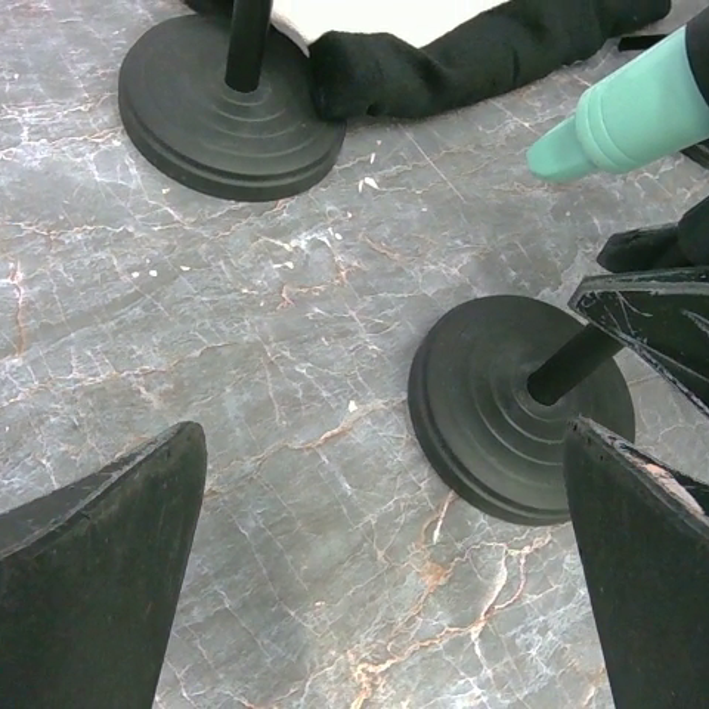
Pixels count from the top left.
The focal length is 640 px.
Q: does the gripper need to shift right to line up with the black stand at (226,126)
Answer yes or no.
A: No
Q: On which side, left or right, of the fingers is the mint green microphone at (644,117)?
A: For the mint green microphone at (644,117), it's right.
Q: how far forward along the gripper's pointing direction is the black stand at (226,126) relative to the finger tips
A: The black stand at (226,126) is 19.1cm ahead.
